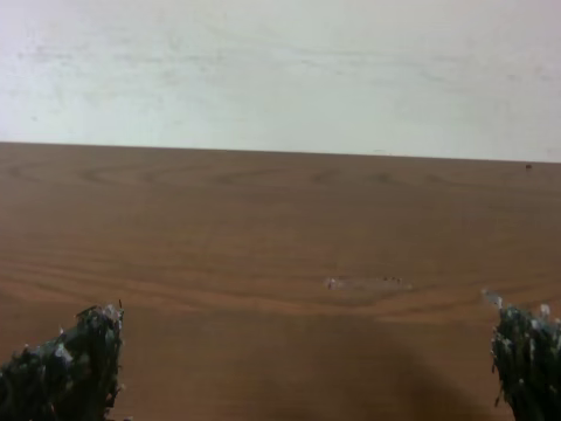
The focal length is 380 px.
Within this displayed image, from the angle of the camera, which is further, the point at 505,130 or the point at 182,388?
the point at 505,130

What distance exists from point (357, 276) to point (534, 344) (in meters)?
0.287

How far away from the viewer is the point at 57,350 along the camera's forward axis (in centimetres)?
7.5

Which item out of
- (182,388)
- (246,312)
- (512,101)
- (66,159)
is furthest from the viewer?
(66,159)

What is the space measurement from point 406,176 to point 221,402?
1.335ft

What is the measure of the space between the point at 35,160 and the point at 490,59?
0.687 metres

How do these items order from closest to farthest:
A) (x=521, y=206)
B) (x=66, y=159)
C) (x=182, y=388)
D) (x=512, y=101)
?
(x=182, y=388), (x=521, y=206), (x=512, y=101), (x=66, y=159)

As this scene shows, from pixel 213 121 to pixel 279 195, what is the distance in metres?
0.194

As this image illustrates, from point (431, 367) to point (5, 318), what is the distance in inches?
13.58

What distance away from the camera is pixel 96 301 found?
33.9 cm

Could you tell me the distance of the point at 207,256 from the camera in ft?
1.281

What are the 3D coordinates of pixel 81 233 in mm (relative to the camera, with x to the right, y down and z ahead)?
(-219, 25, 428)

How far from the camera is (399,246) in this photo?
0.402 metres

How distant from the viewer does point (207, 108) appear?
1.949 feet

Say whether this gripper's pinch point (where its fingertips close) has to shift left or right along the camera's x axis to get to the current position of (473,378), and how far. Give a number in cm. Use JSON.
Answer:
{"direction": "right", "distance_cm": 13.6}

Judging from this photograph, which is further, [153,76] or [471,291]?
[153,76]

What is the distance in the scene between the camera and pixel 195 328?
0.312 metres

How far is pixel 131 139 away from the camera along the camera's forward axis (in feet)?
2.085

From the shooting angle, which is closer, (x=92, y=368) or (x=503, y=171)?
(x=92, y=368)

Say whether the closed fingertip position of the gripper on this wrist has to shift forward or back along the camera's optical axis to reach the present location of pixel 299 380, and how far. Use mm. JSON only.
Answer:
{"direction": "forward", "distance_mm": 175}

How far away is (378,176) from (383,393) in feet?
1.131

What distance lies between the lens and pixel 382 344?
293 millimetres

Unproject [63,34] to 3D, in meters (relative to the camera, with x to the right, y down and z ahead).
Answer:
(-0.316, -0.257, 0.563)

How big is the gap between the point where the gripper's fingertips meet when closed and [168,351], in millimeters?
229

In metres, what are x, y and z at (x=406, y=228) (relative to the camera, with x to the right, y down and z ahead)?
(0.145, 0.021, 0.430)

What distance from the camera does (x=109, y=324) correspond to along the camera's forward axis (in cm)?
9.3

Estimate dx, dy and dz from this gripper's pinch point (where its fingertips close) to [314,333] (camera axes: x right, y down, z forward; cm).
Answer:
(2.4, 6.5, 20.9)
